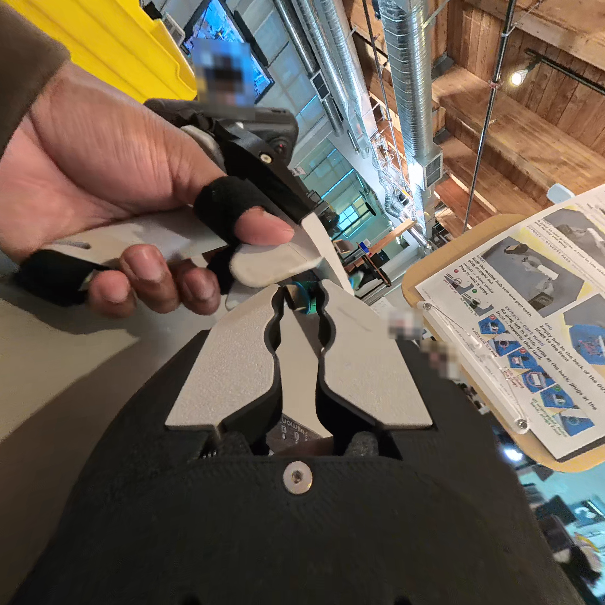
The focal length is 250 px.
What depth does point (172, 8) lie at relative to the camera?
4.211 m

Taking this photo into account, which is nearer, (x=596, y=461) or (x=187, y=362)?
(x=187, y=362)

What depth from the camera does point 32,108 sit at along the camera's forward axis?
0.314 feet

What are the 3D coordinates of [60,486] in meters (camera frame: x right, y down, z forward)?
(-0.093, 0.071, 0.098)

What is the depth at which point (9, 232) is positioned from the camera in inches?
4.22

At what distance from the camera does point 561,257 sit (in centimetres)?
38.0

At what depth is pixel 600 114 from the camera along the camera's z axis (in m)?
2.187

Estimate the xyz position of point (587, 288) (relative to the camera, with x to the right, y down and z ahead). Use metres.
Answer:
(0.404, -0.019, 0.360)

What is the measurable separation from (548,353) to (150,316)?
0.482 meters

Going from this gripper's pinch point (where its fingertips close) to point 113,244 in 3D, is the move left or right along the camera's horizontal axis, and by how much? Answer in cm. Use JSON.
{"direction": "left", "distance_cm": 9.1}

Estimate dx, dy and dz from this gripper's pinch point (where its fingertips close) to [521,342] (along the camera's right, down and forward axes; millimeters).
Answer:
(313, 66, 218)

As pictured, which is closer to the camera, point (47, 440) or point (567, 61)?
point (47, 440)

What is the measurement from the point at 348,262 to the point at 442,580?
4851mm

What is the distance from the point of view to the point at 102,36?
23.7 cm

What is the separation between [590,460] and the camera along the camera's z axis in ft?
1.019

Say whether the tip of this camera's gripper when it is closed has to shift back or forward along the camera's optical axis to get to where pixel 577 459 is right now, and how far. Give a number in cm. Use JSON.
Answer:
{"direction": "forward", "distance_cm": 16.9}

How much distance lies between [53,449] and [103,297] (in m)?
0.064

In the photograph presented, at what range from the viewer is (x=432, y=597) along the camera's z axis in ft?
0.121

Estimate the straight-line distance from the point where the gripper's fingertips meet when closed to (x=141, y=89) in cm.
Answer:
32.1

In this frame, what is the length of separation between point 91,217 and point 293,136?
0.519 ft

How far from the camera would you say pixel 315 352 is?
363 mm

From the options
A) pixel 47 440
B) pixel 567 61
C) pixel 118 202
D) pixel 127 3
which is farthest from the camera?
pixel 567 61

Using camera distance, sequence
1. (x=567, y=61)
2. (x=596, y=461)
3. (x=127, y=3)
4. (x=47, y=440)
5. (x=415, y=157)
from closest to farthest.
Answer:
(x=47, y=440) < (x=596, y=461) < (x=127, y=3) < (x=567, y=61) < (x=415, y=157)

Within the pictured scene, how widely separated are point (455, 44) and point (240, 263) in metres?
4.570

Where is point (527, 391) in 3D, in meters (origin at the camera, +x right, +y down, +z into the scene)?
(0.308, 0.123, 0.349)

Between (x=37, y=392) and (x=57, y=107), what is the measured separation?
0.116 meters

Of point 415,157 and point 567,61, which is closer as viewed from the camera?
point 567,61
